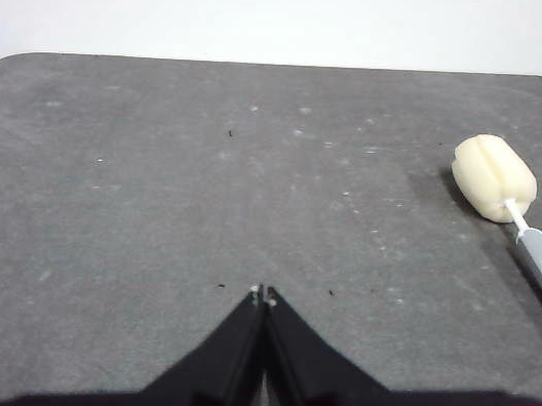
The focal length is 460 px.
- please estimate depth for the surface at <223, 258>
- 32.3 cm
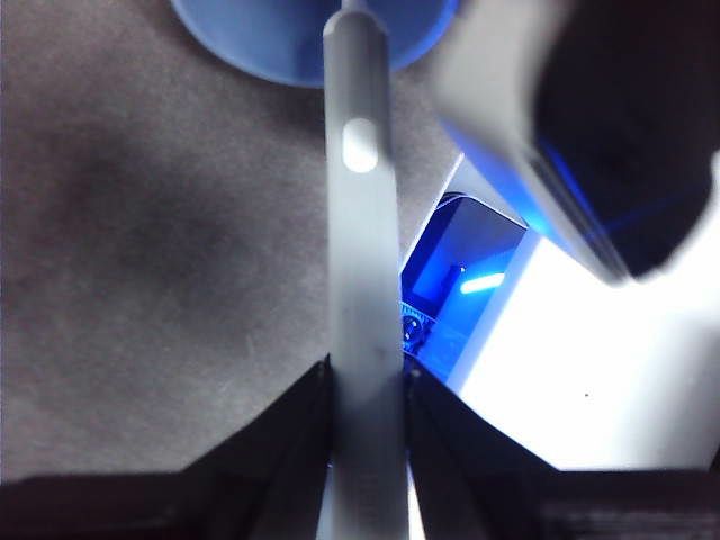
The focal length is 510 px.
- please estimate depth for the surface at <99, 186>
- 21.5 cm
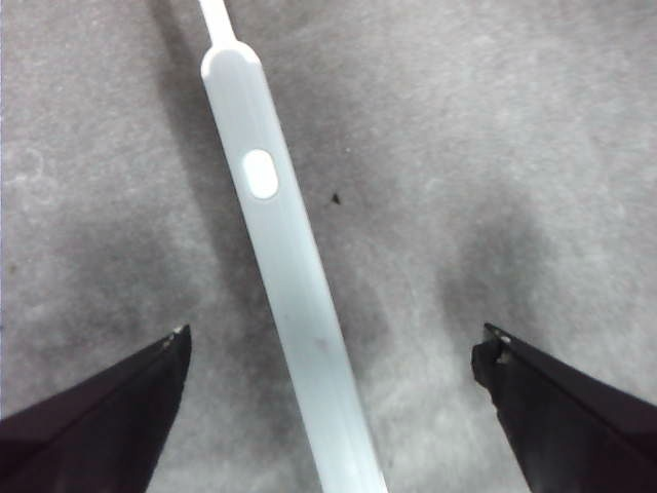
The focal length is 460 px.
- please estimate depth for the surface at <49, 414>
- 8.5 cm
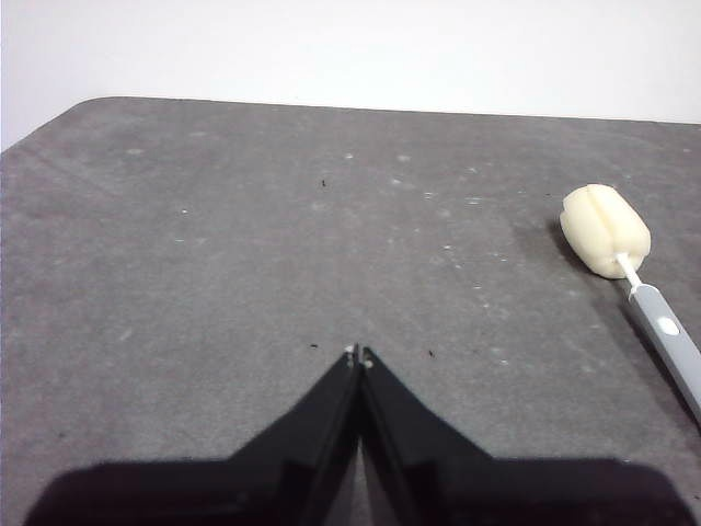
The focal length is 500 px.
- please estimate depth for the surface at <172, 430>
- 24.7 cm
